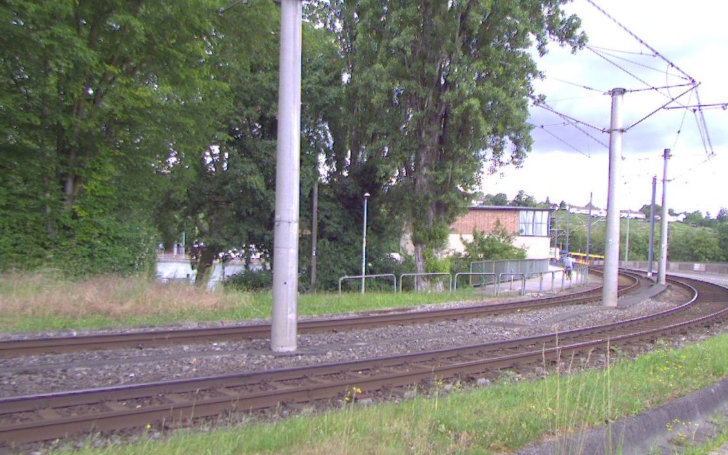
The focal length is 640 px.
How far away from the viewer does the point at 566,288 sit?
30.3 m

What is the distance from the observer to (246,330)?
11283 millimetres

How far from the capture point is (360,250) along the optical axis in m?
28.4

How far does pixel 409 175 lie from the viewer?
2650 centimetres

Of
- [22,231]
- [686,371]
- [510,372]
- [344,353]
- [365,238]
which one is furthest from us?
[365,238]

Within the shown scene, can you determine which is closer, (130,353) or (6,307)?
(130,353)

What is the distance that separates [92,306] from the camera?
43.9 feet

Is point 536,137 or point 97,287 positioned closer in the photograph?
point 97,287

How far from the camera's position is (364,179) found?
2900 cm

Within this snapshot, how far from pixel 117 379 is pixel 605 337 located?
374 inches

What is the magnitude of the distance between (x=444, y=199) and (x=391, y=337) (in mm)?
13934

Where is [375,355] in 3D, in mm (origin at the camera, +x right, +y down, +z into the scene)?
(188, 1986, 10239)

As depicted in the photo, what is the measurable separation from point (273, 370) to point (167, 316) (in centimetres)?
632

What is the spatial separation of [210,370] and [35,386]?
2.13 m

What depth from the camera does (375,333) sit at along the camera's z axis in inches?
476

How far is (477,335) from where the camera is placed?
41.8 feet

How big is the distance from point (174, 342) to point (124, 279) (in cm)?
793

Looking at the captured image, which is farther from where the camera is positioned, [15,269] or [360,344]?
[15,269]

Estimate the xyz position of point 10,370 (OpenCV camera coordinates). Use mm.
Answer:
(-4105, 1591, 7309)

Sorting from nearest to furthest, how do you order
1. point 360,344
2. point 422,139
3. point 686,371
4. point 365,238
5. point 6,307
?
point 686,371
point 360,344
point 6,307
point 422,139
point 365,238

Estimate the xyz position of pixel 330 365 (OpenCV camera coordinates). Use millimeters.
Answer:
(-458, 1836, 8747)

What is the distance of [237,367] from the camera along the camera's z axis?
8690 millimetres

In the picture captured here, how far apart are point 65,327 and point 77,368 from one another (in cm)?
425
